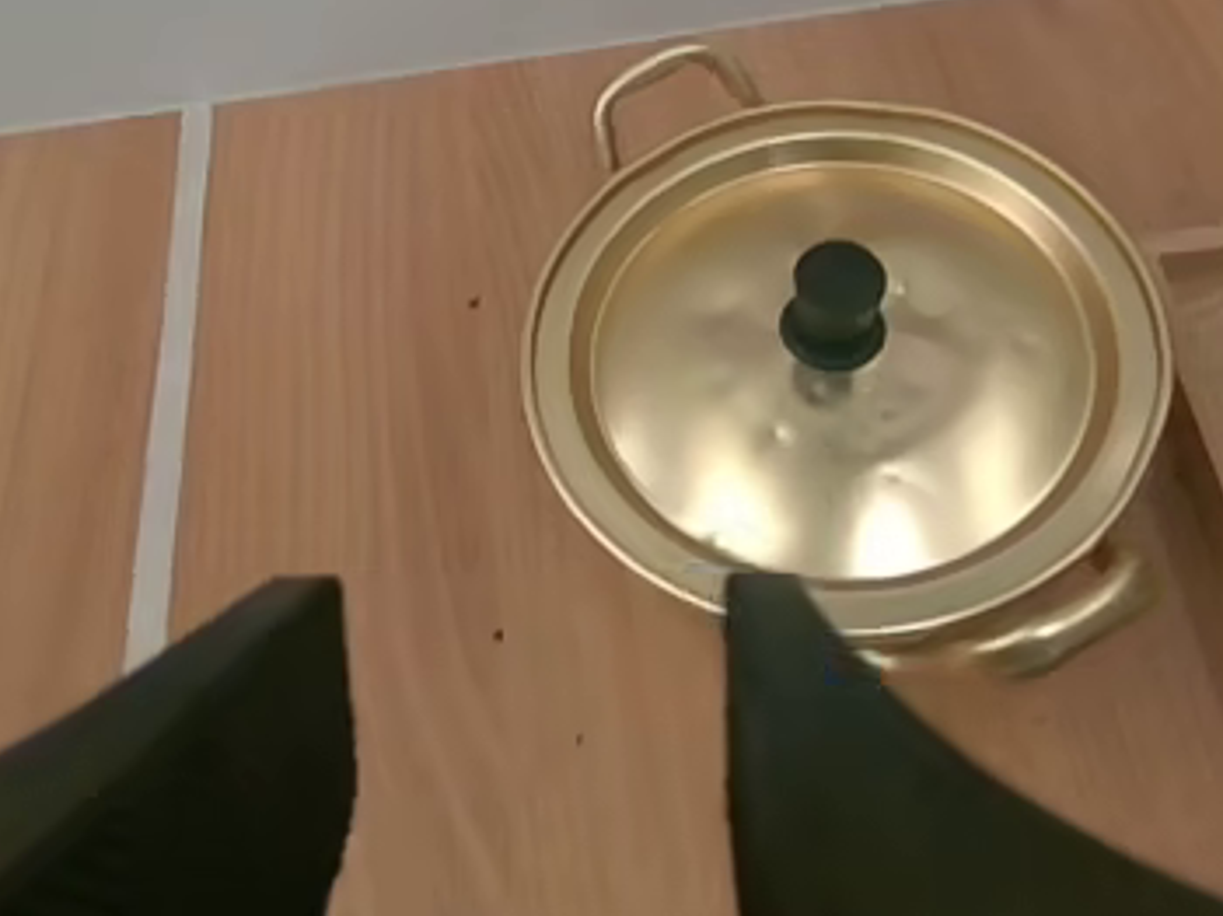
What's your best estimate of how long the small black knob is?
close to 3.2 cm
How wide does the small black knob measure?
Around 2.2 cm across.
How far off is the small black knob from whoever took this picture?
Looks like 33.9 cm.
